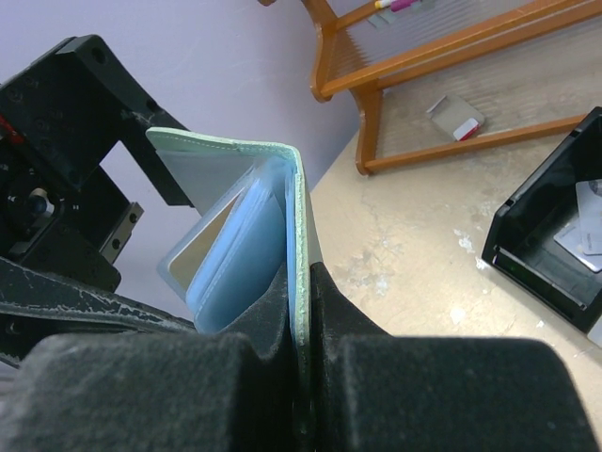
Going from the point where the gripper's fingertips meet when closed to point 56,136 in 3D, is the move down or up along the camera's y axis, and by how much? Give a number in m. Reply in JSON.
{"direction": "up", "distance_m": 0.060}

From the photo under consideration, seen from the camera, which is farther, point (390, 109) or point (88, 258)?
point (390, 109)

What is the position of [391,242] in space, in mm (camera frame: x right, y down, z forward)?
(121, 16, 529)

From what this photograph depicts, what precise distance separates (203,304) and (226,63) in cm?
50.9

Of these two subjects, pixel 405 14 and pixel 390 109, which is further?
pixel 390 109

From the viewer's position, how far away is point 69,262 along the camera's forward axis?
17.2cm

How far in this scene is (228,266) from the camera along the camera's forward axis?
110 millimetres

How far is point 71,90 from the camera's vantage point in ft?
0.580

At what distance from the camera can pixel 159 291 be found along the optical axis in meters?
0.656

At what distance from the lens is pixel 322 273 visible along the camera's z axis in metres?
0.128

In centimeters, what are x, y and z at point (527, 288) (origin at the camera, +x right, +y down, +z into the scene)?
(22.4, 5.9, 37.3)

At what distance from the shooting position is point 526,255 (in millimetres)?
414

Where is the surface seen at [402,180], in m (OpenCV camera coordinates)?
(0.144, -0.077, 0.560)

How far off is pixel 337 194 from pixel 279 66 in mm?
223

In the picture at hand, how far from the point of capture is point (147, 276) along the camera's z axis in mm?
629

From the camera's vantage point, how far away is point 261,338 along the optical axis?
3.01 inches

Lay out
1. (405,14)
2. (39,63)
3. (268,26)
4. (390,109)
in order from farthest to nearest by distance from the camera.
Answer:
(390,109) → (268,26) → (405,14) → (39,63)

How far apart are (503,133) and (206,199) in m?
0.421

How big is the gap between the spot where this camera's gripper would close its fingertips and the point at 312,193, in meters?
0.529

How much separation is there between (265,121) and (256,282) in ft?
1.728

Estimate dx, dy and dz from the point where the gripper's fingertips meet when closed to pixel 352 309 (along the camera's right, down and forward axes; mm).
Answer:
(13, 4, -54)

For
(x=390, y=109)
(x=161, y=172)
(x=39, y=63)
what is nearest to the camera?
(x=39, y=63)

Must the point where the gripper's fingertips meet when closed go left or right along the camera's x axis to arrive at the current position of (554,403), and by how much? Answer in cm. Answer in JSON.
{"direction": "right", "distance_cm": 2.2}

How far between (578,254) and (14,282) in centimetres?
46.0

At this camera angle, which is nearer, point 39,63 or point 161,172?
point 39,63

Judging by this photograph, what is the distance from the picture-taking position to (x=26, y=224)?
0.533 feet

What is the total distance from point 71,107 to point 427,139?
49.1 cm
